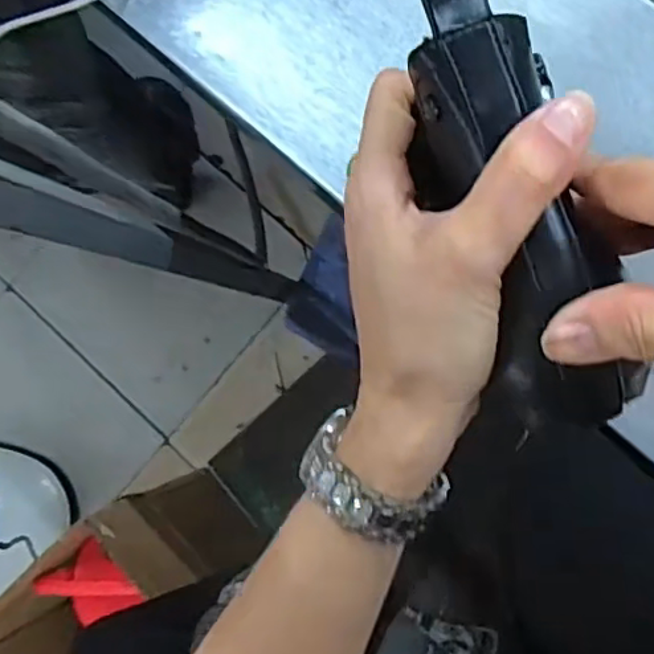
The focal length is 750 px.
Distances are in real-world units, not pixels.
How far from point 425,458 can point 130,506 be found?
0.865m

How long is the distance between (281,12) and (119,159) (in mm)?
522

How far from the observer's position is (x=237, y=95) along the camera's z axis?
0.502m

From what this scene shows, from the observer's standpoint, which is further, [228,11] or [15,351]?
[15,351]

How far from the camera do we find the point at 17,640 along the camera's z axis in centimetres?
116.6

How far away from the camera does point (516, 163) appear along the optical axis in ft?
0.676

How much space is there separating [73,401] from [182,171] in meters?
0.436

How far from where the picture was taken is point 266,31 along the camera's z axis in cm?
50.0

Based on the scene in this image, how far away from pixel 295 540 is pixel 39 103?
0.734m

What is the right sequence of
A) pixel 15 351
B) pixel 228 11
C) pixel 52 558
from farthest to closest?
1. pixel 15 351
2. pixel 52 558
3. pixel 228 11

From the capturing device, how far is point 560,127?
0.679 feet

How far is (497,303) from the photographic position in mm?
231

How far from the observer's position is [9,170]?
0.450m

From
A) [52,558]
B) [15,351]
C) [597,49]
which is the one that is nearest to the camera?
[597,49]

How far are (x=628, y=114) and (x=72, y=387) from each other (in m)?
1.134

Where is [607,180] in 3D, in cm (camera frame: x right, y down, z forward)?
(8.5, -4.4, 21.4)

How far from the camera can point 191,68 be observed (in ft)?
1.661

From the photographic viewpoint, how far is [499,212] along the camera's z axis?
21.2cm

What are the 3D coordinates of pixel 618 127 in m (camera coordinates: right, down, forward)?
(0.186, -0.127, 0.449)

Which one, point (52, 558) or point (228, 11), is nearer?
point (228, 11)

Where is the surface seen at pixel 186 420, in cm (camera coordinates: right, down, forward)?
(-23.4, 15.3, 134.2)

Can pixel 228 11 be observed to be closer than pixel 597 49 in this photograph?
No

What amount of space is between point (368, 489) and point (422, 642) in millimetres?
362
